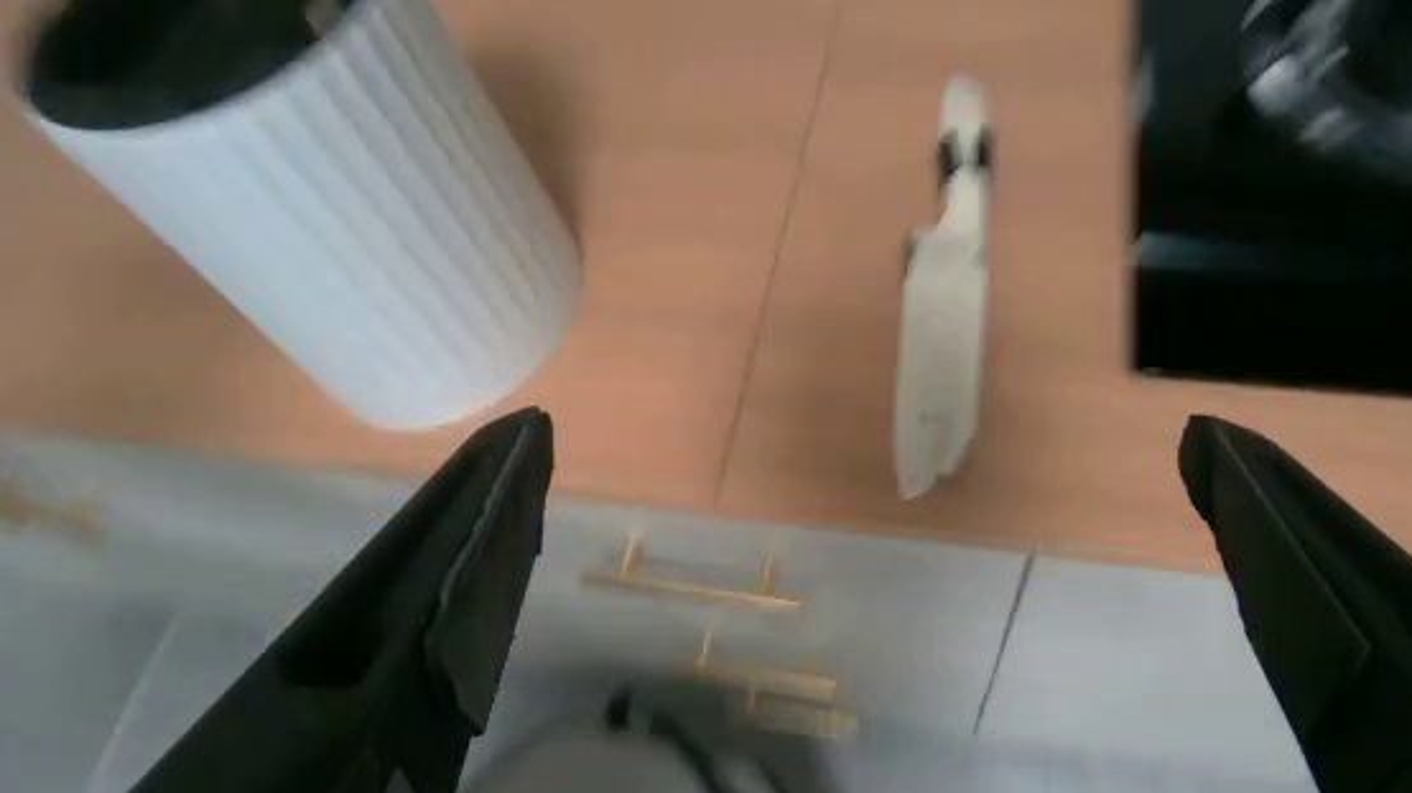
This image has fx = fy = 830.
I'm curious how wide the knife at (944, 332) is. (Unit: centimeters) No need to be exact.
Maybe 4 cm.
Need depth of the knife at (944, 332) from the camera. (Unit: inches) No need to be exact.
17 in.
